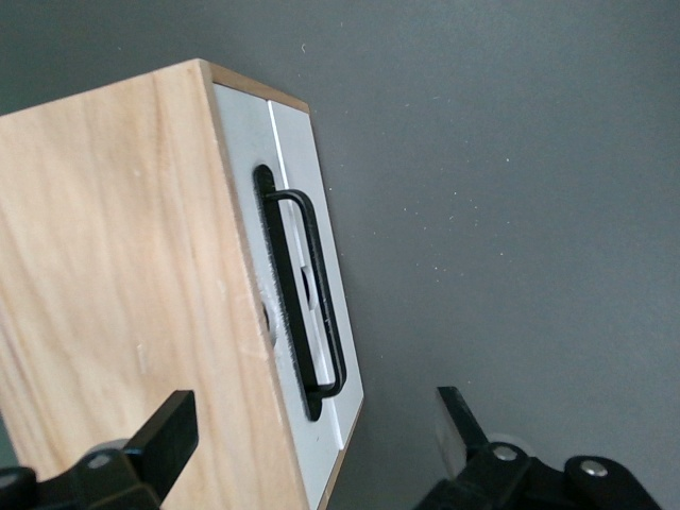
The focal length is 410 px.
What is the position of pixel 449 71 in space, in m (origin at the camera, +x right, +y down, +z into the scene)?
(0.105, -0.185, 0.404)

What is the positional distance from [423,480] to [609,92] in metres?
0.47

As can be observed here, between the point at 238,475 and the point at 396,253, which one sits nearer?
the point at 238,475

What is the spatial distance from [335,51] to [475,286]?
0.943ft

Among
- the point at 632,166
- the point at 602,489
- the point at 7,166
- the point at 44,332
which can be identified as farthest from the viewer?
the point at 632,166

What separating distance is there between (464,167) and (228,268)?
10.63 inches

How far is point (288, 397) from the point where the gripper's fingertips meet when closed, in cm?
14.4

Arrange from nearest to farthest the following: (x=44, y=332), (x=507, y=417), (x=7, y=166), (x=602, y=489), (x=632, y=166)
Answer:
(x=602, y=489), (x=7, y=166), (x=44, y=332), (x=632, y=166), (x=507, y=417)

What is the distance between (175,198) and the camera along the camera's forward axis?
0.26 meters

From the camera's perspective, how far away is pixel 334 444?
0.38 meters

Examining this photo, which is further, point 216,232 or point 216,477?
point 216,477

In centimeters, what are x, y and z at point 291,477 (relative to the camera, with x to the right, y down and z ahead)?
(-3.7, 15.6, 29.2)

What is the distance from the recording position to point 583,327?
0.43 m

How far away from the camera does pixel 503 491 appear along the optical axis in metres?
0.09

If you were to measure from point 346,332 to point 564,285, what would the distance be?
0.768ft

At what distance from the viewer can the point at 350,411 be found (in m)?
0.44

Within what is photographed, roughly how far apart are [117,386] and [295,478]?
0.15 m

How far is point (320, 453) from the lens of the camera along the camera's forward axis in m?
0.34

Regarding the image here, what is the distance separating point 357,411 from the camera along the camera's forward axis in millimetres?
468

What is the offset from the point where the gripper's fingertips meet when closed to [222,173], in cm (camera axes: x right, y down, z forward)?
(-6.4, -11.5, 8.8)

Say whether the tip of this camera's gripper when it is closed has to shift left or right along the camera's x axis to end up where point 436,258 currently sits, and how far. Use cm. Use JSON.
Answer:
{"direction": "right", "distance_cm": 11.1}

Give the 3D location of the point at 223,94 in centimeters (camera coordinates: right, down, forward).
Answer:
(-7.7, -10.7, 26.4)

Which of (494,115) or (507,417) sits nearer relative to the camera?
(494,115)

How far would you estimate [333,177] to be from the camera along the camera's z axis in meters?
0.45

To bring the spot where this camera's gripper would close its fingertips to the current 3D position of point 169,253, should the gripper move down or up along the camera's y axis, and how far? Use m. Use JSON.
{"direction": "up", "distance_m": 0.066}

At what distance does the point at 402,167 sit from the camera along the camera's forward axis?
434 millimetres

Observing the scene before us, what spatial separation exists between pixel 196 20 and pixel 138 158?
275 millimetres
